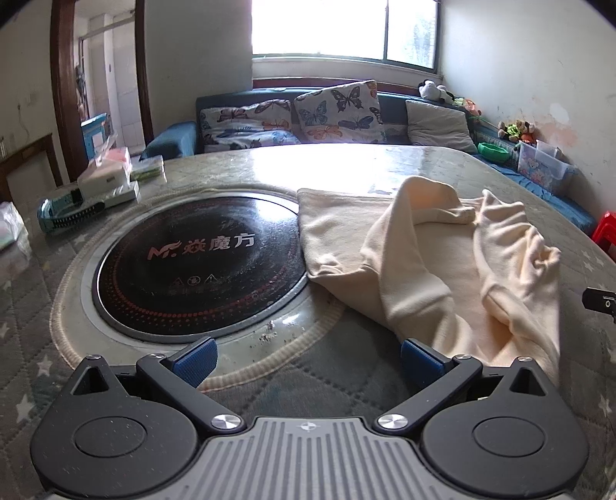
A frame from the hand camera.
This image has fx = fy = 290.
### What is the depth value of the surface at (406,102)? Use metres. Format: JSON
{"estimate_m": 1.833}

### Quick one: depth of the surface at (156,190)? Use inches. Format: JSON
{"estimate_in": 14.7}

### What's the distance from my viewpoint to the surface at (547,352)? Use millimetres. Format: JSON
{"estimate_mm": 114}

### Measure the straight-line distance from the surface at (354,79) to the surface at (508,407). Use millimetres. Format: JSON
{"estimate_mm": 2917}

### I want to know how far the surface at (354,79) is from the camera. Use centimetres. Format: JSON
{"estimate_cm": 227.0}

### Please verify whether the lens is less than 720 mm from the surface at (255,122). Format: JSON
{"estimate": false}

